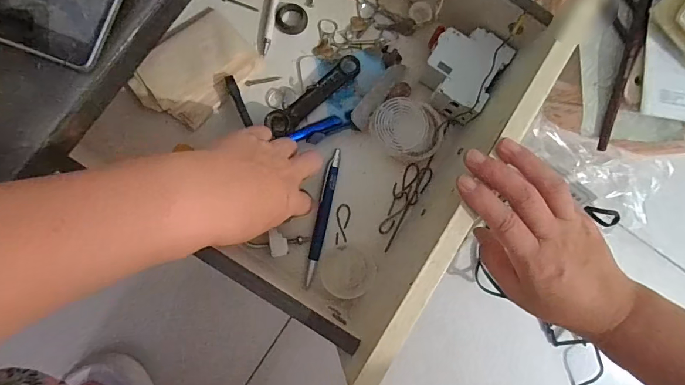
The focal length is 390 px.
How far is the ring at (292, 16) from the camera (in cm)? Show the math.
Edges: (274, 18), (308, 18)
Actual size parallel to the image plane ≈ 3.3 cm
Size in the image = 308 − 274 = 34 px
Distance = focal length × actual size / size in the image = 390 × 3.3 / 34 = 37.9 cm
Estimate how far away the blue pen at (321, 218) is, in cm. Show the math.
Edges: (336, 148), (307, 288)
Actual size parallel to the image plane ≈ 13.6 cm
Size in the image = √((336 − 307)² + (288 − 148)²) = 143 px
Distance = focal length × actual size / size in the image = 390 × 13.6 / 143 = 37.1 cm
